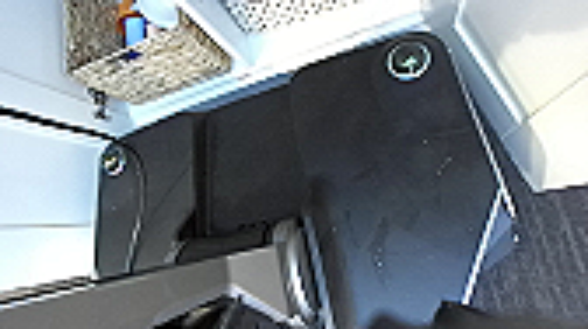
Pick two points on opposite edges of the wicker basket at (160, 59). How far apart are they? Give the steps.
True span ≈ 35.6 cm
Edge pixels: (67, 41), (225, 72)
Span in the image = √((225 - 67)² + (72 - 41)²) = 161 px
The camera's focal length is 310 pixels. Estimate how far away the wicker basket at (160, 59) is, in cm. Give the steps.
Distance = focal length · true span / span in the image = 310 · 35.6 / 161 = 68.5 cm
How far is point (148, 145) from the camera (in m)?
0.566
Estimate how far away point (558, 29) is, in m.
0.311
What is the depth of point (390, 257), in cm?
36.9
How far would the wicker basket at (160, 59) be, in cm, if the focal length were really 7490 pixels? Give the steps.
Distance = focal length · true span / span in the image = 7490 · 35.6 / 161 = 1656.2 cm
